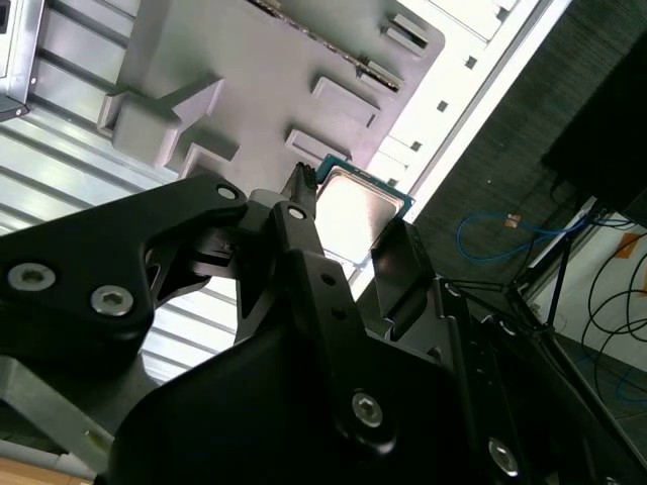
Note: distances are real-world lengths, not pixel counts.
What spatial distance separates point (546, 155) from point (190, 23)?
4.053 ft

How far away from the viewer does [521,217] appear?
1.348 m

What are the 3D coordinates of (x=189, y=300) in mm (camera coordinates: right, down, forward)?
(-147, 68, 442)

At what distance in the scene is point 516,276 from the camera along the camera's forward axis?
52.95 inches

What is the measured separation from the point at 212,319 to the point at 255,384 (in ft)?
1.341

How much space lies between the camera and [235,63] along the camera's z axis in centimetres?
31.9

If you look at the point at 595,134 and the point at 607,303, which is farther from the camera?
the point at 607,303

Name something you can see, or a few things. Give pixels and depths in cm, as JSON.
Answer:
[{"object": "grey moulded fixture", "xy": [253, 81], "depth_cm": 32.5}, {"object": "cpu", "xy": [359, 208], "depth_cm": 16.1}]

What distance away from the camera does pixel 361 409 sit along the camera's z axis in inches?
2.60

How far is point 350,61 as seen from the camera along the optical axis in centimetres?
31.4

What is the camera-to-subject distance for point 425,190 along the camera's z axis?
381mm

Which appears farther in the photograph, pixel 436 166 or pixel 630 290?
pixel 630 290

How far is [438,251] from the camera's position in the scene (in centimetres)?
141.0

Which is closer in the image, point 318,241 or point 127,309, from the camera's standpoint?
point 127,309

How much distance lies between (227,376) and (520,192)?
1412 millimetres

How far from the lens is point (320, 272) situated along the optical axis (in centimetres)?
9.2

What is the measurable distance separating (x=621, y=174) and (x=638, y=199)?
4.49 inches

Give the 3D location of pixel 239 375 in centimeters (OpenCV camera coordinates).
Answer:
(-1.4, 2.3, 6.9)
